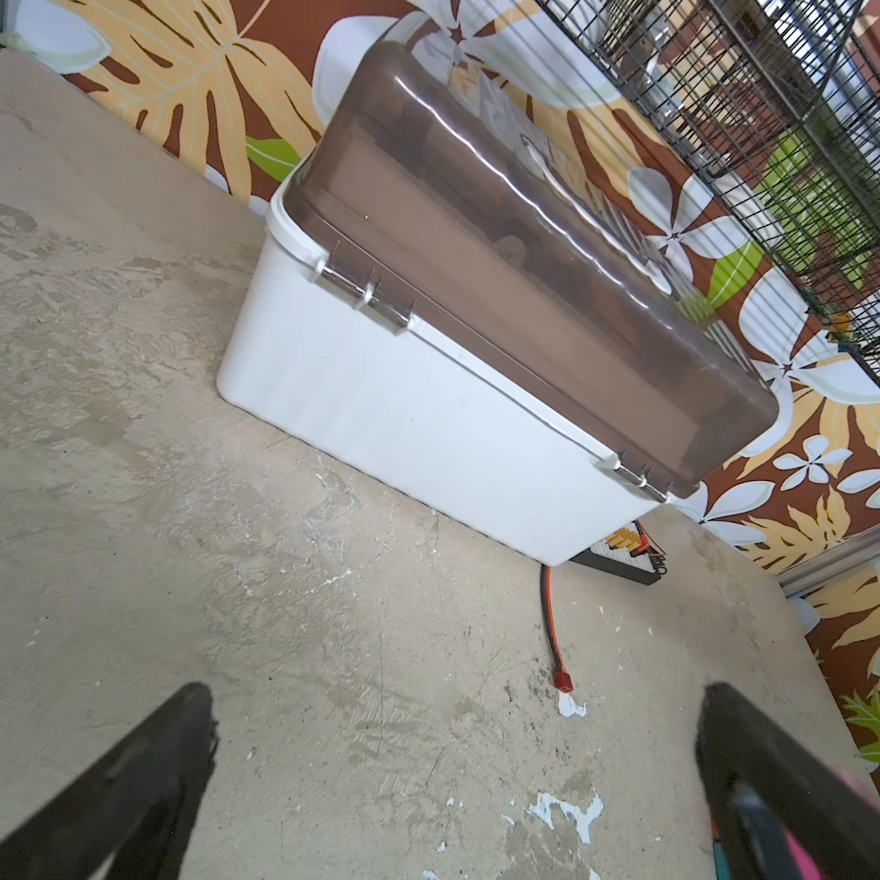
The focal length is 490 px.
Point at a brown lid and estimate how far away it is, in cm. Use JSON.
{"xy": [438, 193], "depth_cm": 23.6}
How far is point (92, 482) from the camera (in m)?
0.250
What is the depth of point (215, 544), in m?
0.271
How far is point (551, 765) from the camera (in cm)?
32.7
